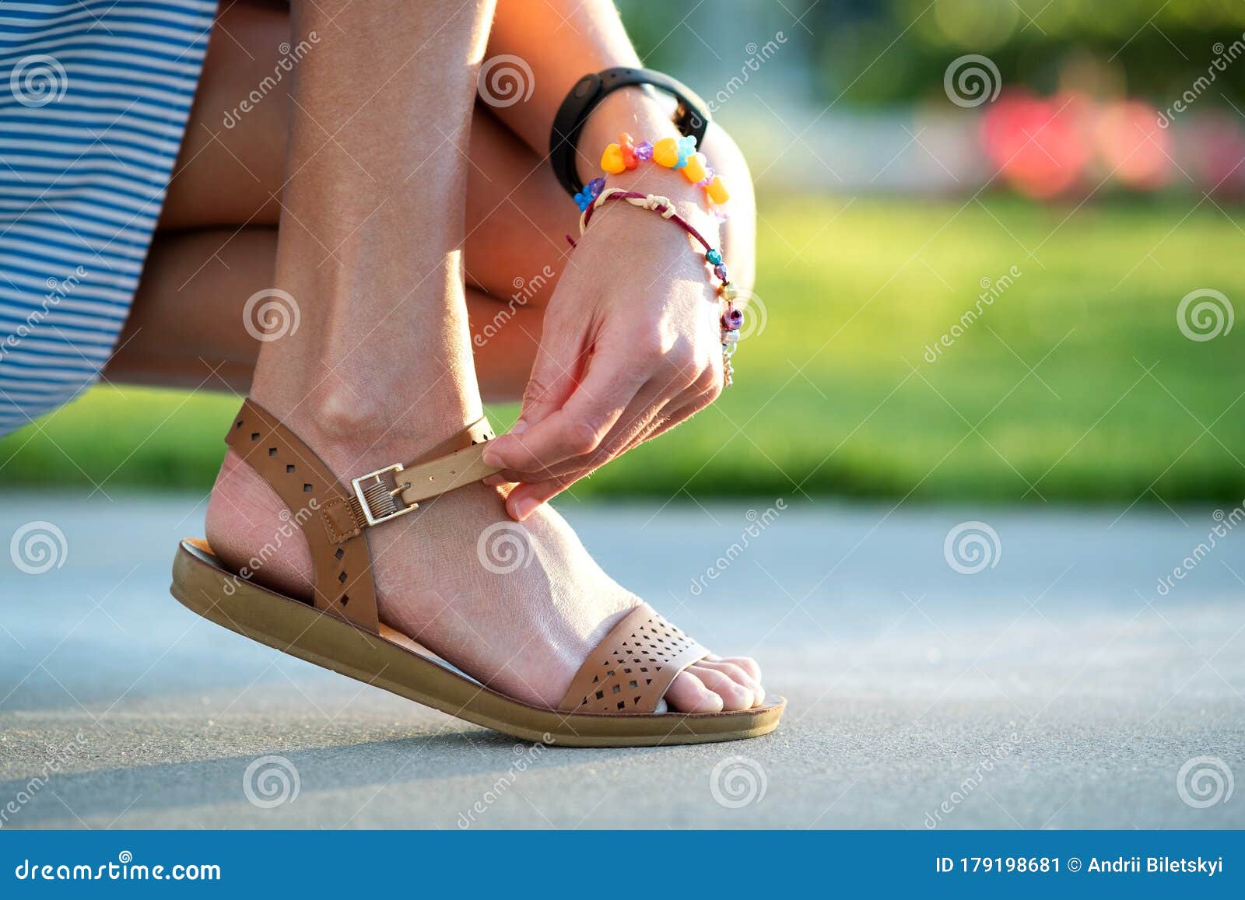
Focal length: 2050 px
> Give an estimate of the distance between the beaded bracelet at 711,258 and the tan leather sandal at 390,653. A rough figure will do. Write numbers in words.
twenty centimetres
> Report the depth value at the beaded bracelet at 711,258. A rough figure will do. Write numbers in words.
eighty-two centimetres
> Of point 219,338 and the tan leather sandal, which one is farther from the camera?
point 219,338
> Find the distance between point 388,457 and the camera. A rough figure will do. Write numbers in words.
eighty-two centimetres
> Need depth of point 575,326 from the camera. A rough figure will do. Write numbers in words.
seventy-nine centimetres
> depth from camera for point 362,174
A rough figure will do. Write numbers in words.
eighty-one centimetres
